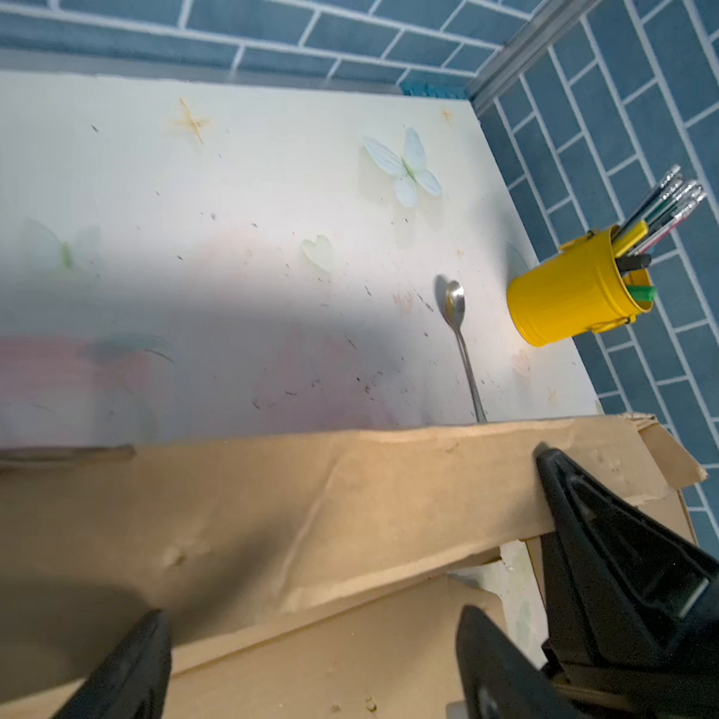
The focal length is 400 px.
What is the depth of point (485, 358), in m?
0.460
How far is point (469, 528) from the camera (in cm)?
15.5
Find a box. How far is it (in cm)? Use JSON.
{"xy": [23, 552], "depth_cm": 9.1}
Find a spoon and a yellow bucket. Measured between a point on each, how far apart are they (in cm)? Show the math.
Spoon: pixel (454, 293), depth ~ 43.1 cm
Yellow bucket: pixel (570, 298), depth ~ 45.4 cm
Gap in the image plane ~ 14.0 cm
Depth gap = 45.4 - 43.1 = 2.3 cm
Total distance = sqrt(gap in the image plane**2 + depth gap**2) = sqrt(14.0**2 + 2.3**2) = 14.2 cm
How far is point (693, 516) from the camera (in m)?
0.605
